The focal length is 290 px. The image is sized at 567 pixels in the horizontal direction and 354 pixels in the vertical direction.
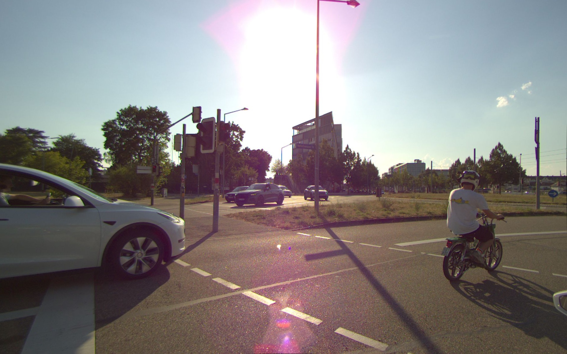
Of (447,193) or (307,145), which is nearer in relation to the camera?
(447,193)

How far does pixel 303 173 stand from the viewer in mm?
65865

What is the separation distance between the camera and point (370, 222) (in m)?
10.3

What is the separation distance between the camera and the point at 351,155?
245 feet

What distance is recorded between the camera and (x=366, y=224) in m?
9.84

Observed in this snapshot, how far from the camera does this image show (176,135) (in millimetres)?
10798

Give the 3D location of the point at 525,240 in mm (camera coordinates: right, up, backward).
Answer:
(6261, -1532, -7587)

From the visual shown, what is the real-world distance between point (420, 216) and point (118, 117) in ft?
230

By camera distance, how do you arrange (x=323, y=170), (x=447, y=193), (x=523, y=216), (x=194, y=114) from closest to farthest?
(x=447, y=193), (x=523, y=216), (x=194, y=114), (x=323, y=170)

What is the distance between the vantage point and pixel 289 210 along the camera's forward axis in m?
12.4

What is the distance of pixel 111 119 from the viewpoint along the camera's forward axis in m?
66.1

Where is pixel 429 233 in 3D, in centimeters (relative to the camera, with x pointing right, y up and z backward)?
(399, -146, -807)

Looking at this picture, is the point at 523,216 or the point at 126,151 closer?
the point at 523,216

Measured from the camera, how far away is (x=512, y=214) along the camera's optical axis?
13.7 metres

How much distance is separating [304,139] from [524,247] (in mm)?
8320

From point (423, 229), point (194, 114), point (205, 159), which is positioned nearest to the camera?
point (423, 229)

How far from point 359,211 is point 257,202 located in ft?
33.1

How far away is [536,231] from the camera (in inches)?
356

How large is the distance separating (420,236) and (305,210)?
18.3 feet

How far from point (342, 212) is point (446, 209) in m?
7.65

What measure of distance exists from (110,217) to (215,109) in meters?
5.24

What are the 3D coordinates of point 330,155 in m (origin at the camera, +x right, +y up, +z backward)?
(11.02, 5.46, -70.79)
